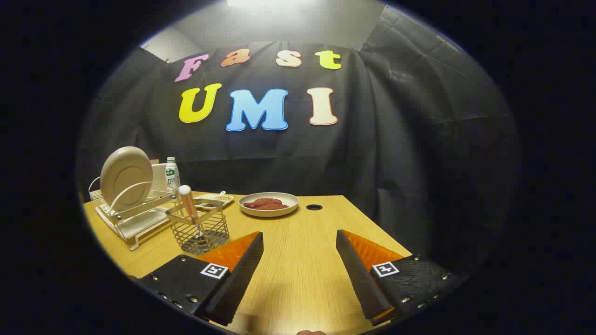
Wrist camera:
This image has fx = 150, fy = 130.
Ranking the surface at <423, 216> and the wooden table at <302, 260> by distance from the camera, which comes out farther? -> the surface at <423, 216>
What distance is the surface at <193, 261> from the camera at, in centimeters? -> around 6.3 centimeters
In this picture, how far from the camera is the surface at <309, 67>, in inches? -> around 31.7 inches
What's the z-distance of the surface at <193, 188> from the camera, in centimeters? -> around 73.6 centimeters
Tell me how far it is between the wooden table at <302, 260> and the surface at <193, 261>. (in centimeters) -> around 18.5 centimeters
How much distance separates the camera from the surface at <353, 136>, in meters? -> around 0.827 meters
